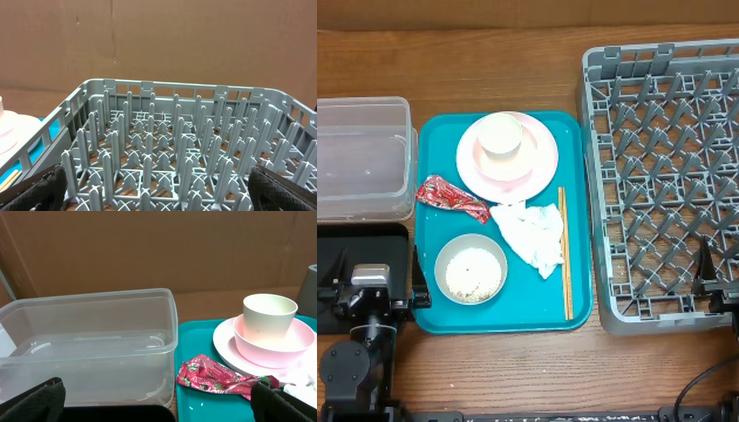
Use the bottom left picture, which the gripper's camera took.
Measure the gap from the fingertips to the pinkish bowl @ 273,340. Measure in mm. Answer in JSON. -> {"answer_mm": 273}
